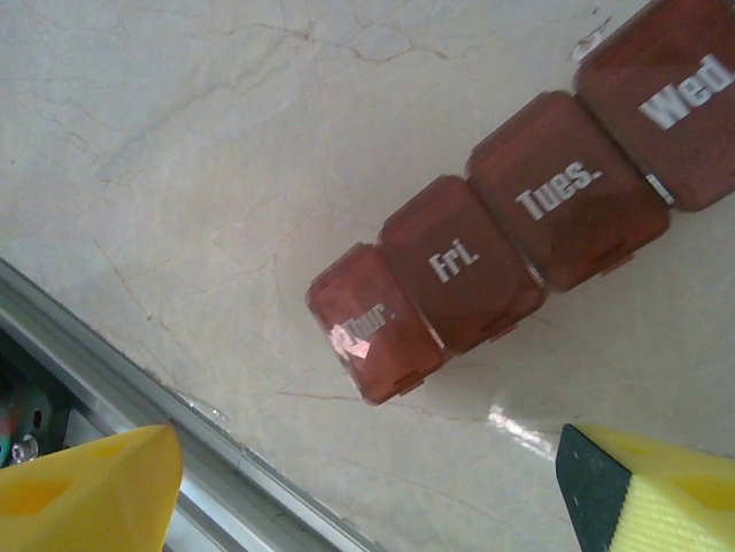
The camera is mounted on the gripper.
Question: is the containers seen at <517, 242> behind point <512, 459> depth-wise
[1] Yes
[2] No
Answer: 2

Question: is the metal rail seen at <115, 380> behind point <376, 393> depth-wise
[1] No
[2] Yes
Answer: 2

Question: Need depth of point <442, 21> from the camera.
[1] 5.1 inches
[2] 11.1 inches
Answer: 1

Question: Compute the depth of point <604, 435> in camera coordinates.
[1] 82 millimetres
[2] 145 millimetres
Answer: 1

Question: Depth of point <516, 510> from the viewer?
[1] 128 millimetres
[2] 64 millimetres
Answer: 1

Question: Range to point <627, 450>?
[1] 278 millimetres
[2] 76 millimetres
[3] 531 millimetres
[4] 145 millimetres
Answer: 2

